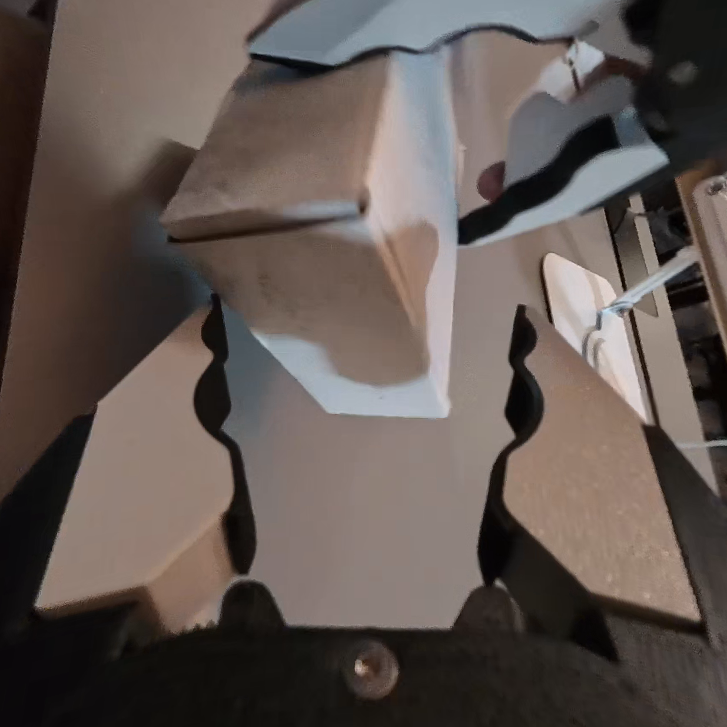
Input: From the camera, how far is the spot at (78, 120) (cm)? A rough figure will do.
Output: Approximately 18 centimeters.
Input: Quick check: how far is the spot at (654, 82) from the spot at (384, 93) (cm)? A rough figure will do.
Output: Close to 9 centimeters.
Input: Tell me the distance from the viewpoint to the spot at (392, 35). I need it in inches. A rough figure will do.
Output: That's 5 inches.
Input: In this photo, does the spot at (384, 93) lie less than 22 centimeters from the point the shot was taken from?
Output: yes
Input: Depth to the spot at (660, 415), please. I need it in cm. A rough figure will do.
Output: 54 centimeters or so.
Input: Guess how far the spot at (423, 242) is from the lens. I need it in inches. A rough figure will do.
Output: I'd say 5 inches.
